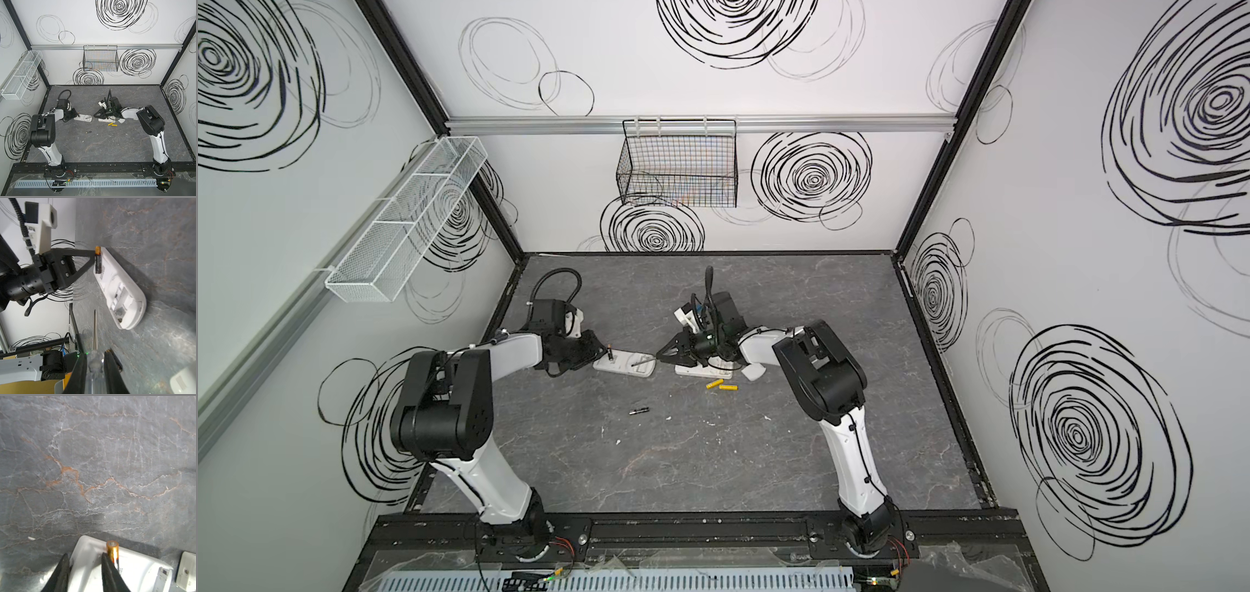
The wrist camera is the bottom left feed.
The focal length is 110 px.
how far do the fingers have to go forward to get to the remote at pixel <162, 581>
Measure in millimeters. 16 millimeters from the fingertips.
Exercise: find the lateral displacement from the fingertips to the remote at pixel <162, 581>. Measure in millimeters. My estimate is 97 millimeters right.
